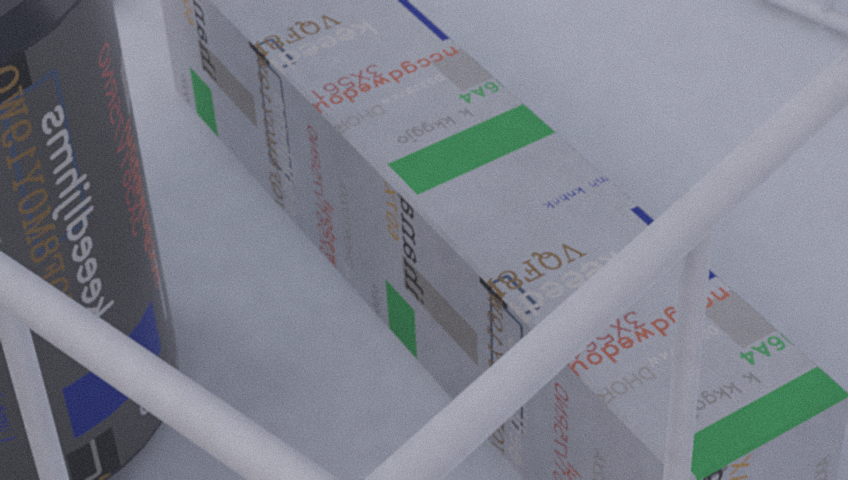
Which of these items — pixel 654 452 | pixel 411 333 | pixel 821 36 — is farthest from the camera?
pixel 821 36

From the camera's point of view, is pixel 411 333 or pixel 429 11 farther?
pixel 429 11

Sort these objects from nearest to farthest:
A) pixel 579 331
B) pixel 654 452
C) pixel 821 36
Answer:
pixel 579 331 → pixel 654 452 → pixel 821 36

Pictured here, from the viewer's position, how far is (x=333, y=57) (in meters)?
0.382

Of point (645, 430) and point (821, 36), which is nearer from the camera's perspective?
point (645, 430)

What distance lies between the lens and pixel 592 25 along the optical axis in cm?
46.2

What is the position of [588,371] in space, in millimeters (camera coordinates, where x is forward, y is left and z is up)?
(314, -28, -22)

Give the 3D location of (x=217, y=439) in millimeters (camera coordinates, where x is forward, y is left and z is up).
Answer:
(171, 19, -19)

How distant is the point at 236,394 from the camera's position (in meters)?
0.375

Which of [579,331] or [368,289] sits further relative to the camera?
[368,289]

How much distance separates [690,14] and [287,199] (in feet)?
0.400

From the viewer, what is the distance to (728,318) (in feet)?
1.057

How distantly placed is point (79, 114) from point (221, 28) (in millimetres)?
100

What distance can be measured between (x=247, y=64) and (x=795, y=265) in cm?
12.6

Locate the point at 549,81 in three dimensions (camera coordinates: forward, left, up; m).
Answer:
(0.446, -0.030, 0.038)

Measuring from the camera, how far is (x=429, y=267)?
1.157 feet

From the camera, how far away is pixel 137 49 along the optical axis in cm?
46.2

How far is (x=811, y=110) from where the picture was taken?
20.2 centimetres

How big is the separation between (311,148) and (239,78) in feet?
0.105

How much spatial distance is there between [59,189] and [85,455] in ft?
0.205

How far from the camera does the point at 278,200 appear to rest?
1.359 ft

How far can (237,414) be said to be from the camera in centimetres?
17.3
